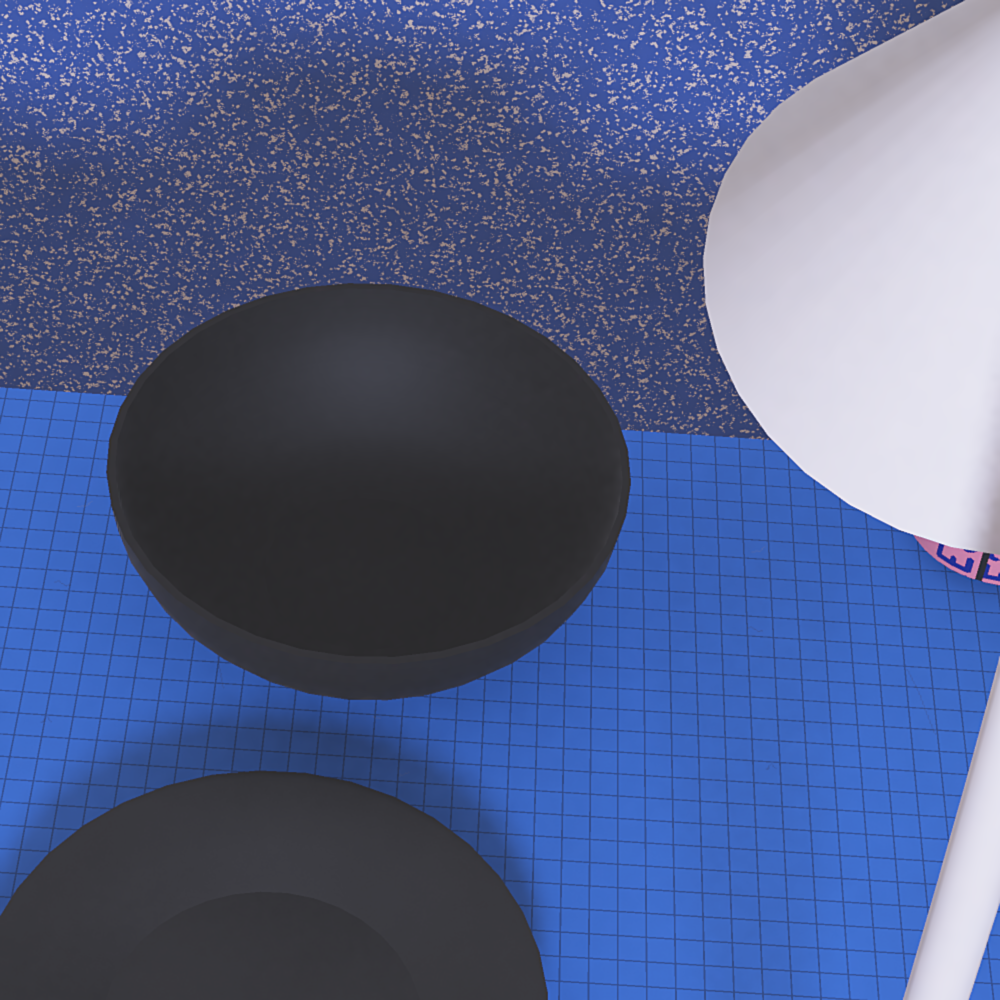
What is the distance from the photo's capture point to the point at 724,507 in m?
1.015

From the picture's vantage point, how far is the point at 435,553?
3.228 feet

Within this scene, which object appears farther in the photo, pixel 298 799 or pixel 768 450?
pixel 768 450

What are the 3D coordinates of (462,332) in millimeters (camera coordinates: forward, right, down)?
(998, -14, -63)

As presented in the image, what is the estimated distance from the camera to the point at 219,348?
3.222 ft

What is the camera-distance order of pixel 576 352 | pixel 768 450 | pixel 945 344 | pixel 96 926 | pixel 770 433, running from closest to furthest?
pixel 945 344
pixel 770 433
pixel 96 926
pixel 768 450
pixel 576 352

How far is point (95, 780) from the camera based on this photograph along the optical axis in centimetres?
90.8

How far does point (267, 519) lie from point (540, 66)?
1.419ft

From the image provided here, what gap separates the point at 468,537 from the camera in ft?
3.245

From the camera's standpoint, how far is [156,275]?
4.767 ft

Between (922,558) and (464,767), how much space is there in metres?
0.204

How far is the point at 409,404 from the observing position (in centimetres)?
101.0

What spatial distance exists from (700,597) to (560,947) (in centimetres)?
16.5

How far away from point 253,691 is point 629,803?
0.139 meters

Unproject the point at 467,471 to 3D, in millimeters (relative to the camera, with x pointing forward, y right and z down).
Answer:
(1003, -12, -11)

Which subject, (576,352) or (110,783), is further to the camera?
(576,352)

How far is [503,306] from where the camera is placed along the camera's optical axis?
57.56 inches
